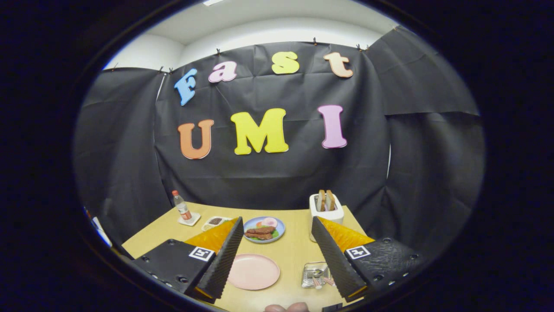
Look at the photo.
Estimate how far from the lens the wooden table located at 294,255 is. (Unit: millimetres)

396 mm

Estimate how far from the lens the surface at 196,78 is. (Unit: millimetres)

782 mm

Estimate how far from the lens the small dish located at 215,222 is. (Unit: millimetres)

588 mm

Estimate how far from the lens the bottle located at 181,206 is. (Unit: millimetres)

540 mm

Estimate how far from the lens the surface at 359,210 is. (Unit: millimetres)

860 mm

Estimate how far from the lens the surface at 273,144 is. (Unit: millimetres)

847 mm

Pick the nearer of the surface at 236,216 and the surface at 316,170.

The surface at 236,216

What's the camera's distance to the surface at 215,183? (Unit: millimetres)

885 mm

